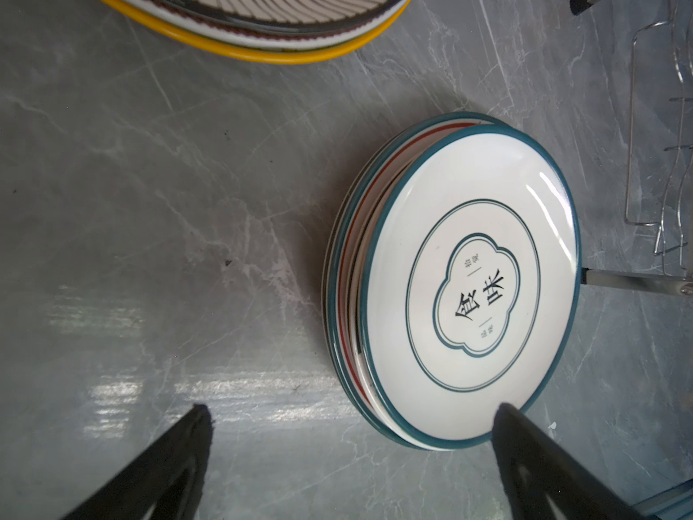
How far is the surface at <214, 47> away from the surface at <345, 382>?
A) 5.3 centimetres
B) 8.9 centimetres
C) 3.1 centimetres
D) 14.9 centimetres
D
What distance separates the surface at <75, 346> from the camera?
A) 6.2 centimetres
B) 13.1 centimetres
B
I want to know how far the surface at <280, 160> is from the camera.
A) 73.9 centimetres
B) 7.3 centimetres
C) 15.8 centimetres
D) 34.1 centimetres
C
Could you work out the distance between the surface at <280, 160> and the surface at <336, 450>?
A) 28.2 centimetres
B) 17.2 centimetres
B
